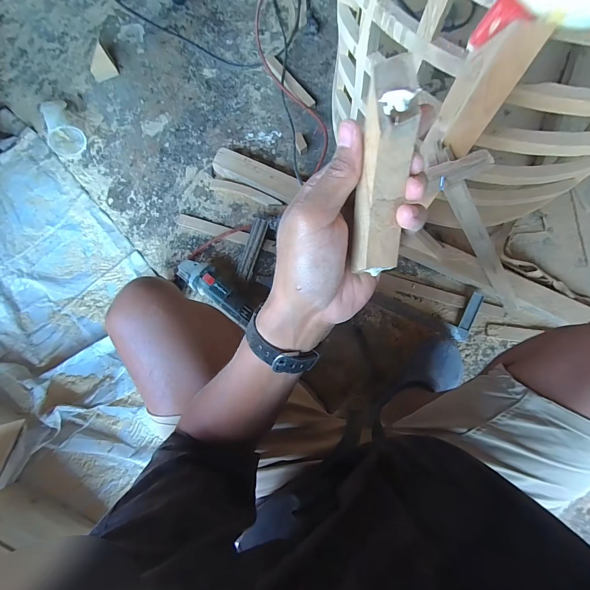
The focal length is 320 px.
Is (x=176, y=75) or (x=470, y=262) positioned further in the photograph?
(x=176, y=75)

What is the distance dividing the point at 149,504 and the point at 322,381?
56.0cm

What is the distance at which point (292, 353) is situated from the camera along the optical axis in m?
0.246

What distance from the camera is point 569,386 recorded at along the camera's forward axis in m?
0.392

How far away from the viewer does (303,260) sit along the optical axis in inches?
7.81

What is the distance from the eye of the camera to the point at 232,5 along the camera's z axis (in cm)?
93.3

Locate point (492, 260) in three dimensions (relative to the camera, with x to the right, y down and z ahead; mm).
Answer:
(377, -65, 615)

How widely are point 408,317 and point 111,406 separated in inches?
29.13

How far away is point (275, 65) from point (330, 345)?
765 millimetres

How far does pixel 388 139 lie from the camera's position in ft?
0.569

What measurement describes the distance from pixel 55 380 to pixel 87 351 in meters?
0.097

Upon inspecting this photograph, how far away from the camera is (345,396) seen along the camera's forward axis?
758 mm

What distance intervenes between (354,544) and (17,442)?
2.909 feet

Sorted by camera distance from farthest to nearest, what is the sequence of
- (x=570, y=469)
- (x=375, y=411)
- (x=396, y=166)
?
(x=375, y=411)
(x=570, y=469)
(x=396, y=166)

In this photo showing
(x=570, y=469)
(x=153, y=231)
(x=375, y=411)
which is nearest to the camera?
(x=570, y=469)

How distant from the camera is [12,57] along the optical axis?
3.012 feet

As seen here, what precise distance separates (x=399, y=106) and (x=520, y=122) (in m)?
0.929

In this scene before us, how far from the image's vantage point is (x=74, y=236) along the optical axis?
84.6cm

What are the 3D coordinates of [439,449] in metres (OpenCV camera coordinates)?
(0.185, 0.198, 0.414)

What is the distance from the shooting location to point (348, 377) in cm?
76.7

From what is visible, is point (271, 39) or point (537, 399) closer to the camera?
point (537, 399)

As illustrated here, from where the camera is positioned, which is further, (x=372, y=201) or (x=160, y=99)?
(x=160, y=99)

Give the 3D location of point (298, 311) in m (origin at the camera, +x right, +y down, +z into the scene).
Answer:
(0.002, 0.012, 0.221)
